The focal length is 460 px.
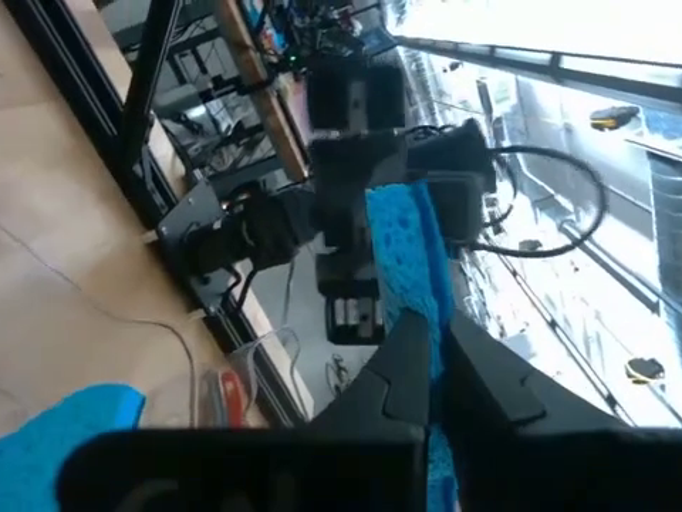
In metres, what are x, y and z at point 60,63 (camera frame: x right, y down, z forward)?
(-0.269, -0.186, 0.466)

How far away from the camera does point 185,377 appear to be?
50.0 cm

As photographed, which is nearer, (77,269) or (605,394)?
(77,269)

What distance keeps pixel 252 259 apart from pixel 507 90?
4697mm

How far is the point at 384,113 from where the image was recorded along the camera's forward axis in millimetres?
281

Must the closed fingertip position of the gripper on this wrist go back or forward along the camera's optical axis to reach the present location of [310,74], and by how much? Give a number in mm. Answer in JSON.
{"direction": "forward", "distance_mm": 179}

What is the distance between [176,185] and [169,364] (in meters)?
0.267

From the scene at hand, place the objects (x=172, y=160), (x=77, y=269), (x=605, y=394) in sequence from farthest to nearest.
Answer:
(x=605, y=394) → (x=172, y=160) → (x=77, y=269)

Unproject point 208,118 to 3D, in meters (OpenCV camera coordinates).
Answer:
(-0.803, -0.838, 2.887)

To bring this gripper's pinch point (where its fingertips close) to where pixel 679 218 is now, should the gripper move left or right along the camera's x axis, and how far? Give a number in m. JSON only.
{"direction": "right", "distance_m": 1.762}

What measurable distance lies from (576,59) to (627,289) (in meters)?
1.842

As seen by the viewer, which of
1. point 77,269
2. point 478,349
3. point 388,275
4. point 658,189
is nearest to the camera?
point 478,349

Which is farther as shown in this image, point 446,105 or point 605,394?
point 446,105

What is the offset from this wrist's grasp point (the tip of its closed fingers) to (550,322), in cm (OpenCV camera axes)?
(203.5, 63.0, 423.6)

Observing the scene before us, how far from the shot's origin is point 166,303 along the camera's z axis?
0.521 m

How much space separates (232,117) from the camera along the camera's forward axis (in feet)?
9.681

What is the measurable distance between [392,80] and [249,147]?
7.743 ft

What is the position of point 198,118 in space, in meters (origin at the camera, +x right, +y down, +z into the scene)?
(-0.856, -0.830, 2.865)

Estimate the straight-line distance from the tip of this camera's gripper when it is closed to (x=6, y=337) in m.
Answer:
0.320

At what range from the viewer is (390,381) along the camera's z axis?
0.222 feet

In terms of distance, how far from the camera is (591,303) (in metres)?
3.791

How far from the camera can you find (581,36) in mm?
2617

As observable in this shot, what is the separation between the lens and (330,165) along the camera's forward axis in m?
0.267

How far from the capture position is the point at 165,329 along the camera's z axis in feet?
1.640

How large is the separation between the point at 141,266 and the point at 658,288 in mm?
3092

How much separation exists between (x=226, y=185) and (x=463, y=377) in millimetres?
1973

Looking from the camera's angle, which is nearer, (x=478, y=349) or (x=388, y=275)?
(x=478, y=349)
